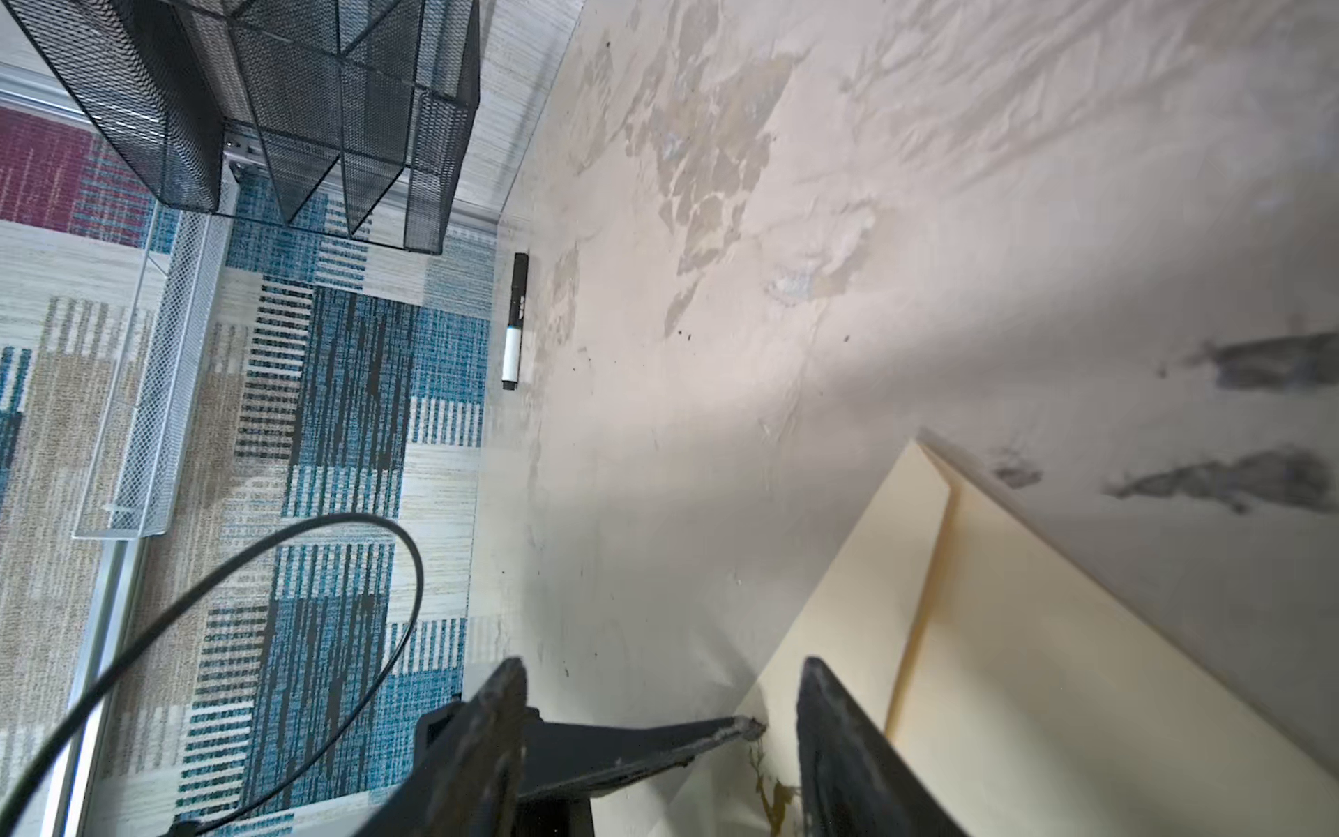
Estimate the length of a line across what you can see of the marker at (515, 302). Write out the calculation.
Actual span ~ 14.7 cm
Opposite edges: (508, 389), (520, 252)
Apparent span = sqrt((520 - 508)**2 + (389 - 252)**2) = 138 px
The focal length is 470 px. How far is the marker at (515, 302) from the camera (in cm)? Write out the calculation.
Distance from the camera = focal length * actual span / apparent span = 470 * 14.7 / 138 = 50.1 cm
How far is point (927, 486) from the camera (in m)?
0.12
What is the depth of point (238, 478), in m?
0.65
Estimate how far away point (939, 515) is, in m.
0.11
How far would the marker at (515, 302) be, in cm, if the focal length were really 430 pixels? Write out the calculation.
Distance from the camera = focal length * actual span / apparent span = 430 * 14.7 / 138 = 45.8 cm
